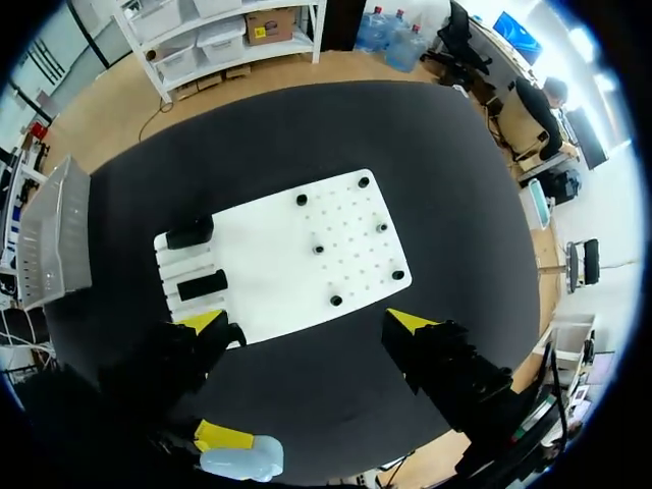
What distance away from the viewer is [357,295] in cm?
23.6

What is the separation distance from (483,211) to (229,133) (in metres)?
0.42

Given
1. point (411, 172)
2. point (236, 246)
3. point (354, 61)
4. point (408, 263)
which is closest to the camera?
point (236, 246)

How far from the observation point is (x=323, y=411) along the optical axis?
0.21 meters

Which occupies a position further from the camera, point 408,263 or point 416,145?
point 416,145

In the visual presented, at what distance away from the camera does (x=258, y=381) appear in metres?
0.21

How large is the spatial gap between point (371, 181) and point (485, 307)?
0.910 feet

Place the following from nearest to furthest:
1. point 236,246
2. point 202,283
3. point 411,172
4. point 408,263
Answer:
1. point 202,283
2. point 236,246
3. point 408,263
4. point 411,172

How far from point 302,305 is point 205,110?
1.44m

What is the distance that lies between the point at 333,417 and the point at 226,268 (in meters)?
0.24

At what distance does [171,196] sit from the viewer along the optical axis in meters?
0.24

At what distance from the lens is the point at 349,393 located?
0.722 feet

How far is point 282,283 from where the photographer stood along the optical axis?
231 mm

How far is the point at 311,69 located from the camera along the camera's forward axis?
1.23 m

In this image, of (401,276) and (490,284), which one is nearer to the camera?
(401,276)

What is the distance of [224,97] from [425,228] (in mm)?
1471

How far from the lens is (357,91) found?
0.29 m

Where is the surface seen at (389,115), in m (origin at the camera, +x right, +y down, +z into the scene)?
(0.122, -0.196, 0.291)

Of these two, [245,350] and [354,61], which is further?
[354,61]

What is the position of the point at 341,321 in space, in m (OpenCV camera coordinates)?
(0.033, 0.097, 0.235)

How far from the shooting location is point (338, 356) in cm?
22.8

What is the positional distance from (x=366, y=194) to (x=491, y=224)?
0.25 m

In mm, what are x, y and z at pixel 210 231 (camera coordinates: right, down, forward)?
(-106, -6, 205)
